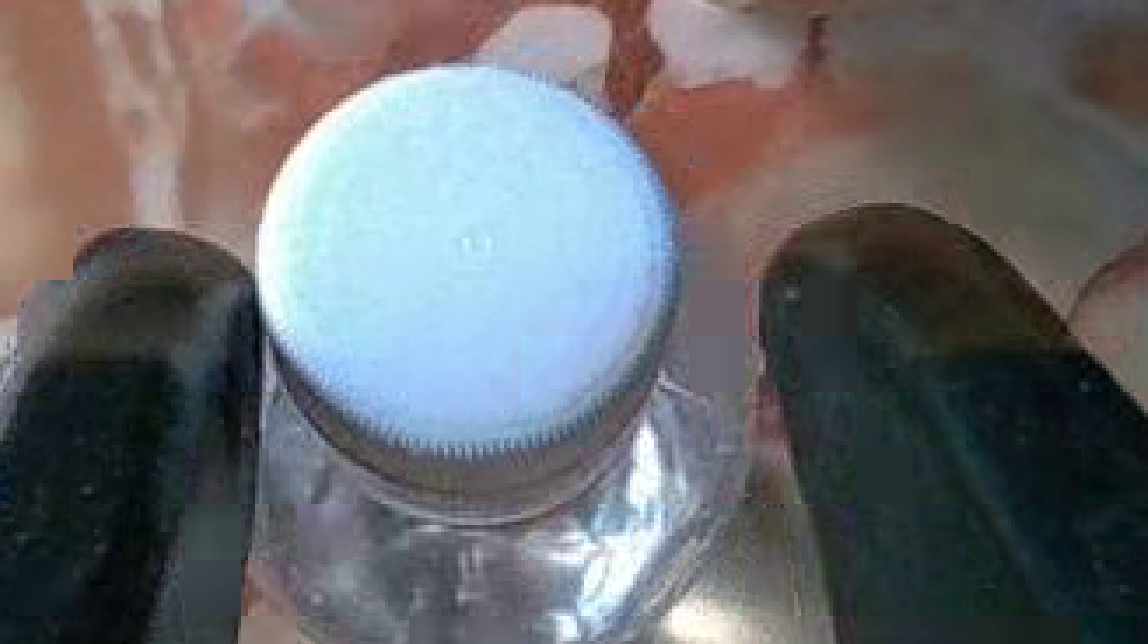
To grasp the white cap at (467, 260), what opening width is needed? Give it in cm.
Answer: 2.8cm
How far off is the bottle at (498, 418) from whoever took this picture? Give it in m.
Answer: 0.092m
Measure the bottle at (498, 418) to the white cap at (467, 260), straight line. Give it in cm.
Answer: 1.1cm
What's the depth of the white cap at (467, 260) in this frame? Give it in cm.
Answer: 9.6cm
